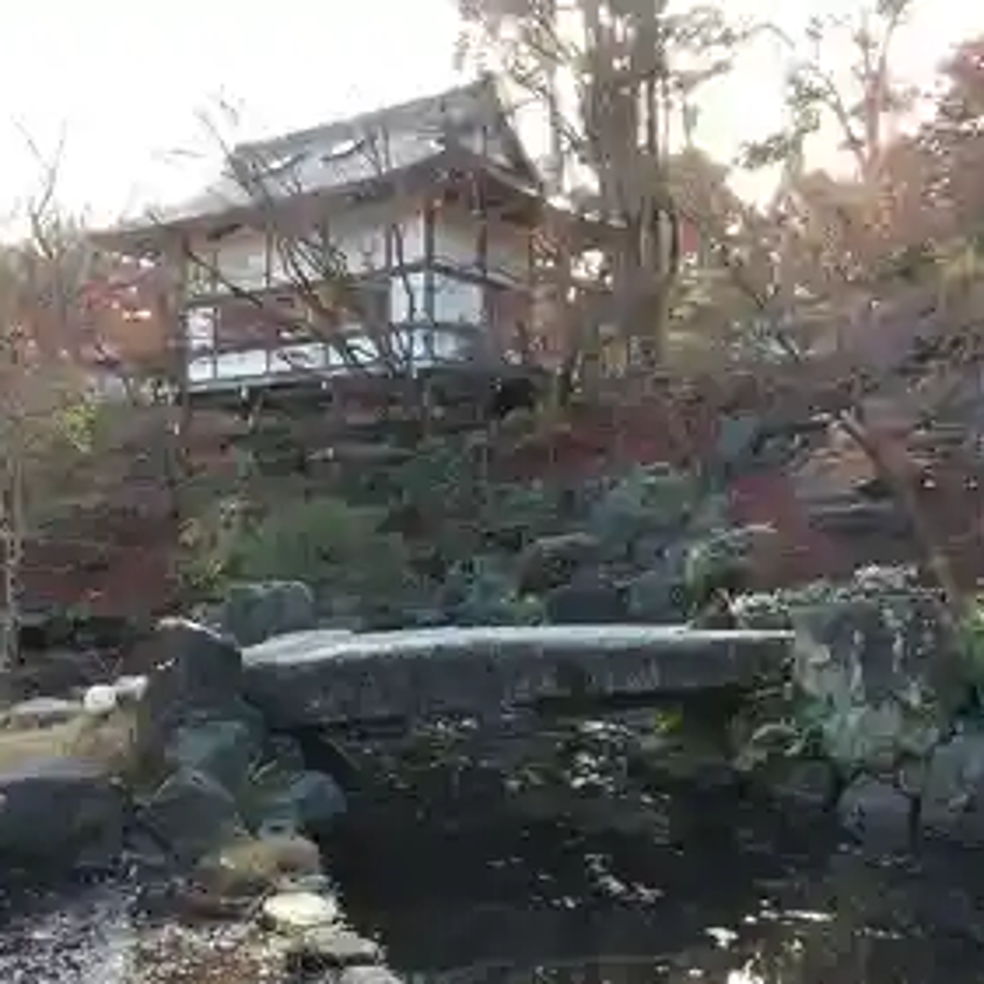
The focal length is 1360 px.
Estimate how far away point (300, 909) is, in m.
6.566
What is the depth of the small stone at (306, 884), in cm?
701.2
